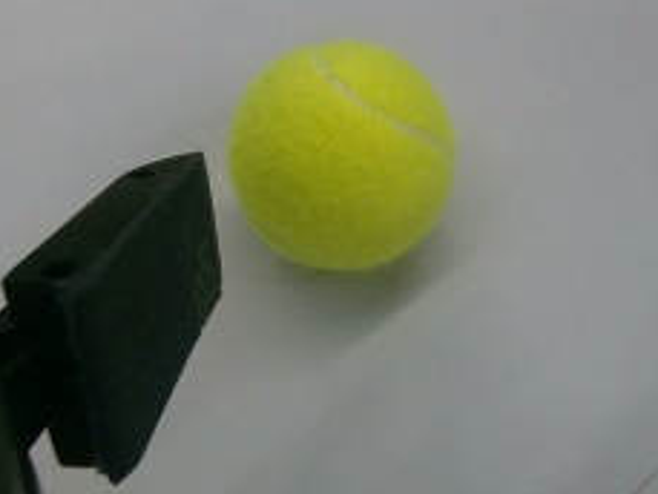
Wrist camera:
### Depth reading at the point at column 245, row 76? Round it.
0.24 m

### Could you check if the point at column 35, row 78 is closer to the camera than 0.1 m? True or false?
False

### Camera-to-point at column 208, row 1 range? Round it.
0.26 m

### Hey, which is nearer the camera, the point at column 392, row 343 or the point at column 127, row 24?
The point at column 392, row 343

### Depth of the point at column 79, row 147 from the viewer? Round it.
0.23 m

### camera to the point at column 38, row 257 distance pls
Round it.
0.08 m

